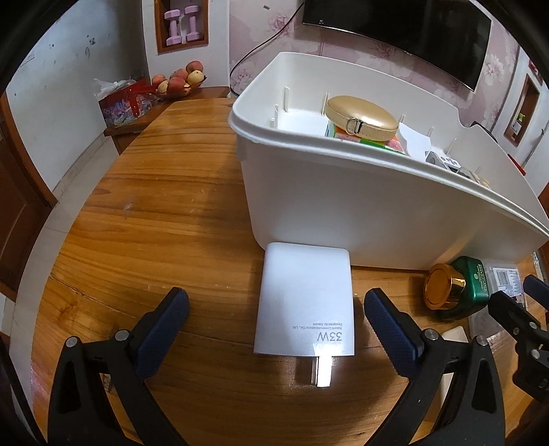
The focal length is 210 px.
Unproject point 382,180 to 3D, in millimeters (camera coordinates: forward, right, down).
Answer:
(62, 36, -16)

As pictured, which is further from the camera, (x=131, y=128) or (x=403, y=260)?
(x=131, y=128)

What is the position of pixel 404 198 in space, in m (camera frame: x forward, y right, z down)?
(0.067, 0.048, -0.012)

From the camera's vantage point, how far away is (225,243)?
133 mm

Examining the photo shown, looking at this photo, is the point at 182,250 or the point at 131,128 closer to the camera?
the point at 182,250

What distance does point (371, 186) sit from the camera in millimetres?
65

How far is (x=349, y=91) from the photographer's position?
220mm

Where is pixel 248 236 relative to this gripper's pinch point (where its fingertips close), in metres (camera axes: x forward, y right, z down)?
(0.007, -0.017, -0.030)

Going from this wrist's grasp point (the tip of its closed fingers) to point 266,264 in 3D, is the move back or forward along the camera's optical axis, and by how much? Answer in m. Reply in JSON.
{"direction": "back", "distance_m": 0.031}

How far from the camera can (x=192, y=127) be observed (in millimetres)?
222

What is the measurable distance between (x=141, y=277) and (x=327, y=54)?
1.144 m

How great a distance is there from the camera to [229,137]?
20.8 cm

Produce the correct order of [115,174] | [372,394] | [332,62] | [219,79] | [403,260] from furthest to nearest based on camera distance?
[219,79], [332,62], [115,174], [403,260], [372,394]

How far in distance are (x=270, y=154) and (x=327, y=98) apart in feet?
0.787

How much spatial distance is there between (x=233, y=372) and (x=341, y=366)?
2.25 inches

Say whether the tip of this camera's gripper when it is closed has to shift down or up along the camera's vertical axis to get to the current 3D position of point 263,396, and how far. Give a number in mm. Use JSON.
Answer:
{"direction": "down", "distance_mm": 49}

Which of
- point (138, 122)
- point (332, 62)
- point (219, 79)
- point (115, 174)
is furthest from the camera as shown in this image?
point (219, 79)

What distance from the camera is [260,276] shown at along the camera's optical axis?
0.122 m

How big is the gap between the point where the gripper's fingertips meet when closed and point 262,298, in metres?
0.041

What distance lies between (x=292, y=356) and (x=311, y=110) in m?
0.279

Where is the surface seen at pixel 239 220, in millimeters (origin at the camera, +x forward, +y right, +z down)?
(144, -24, -6)

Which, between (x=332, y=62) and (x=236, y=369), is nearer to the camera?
(x=236, y=369)

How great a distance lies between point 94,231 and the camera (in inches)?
5.06

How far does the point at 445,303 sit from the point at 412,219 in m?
0.066

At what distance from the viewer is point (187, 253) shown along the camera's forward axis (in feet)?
0.415

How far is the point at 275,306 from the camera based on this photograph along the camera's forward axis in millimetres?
86

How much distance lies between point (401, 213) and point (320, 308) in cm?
5.3
